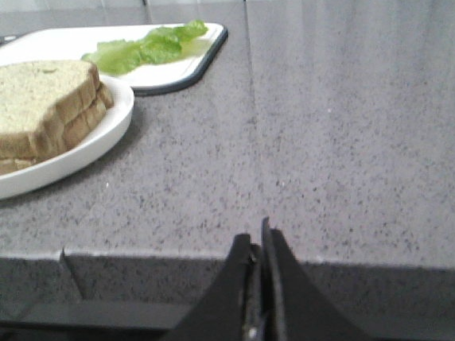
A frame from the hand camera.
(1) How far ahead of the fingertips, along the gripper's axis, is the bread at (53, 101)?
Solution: 0.174 meters
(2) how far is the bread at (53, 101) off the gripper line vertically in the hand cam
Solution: 0.009 meters up
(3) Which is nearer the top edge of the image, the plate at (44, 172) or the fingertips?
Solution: the plate at (44, 172)
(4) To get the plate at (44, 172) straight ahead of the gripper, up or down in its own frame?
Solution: down
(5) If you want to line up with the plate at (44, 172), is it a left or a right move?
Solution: left
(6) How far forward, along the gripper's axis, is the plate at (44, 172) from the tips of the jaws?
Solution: 0.124 meters
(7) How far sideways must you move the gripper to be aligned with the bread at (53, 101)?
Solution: 0.144 meters left
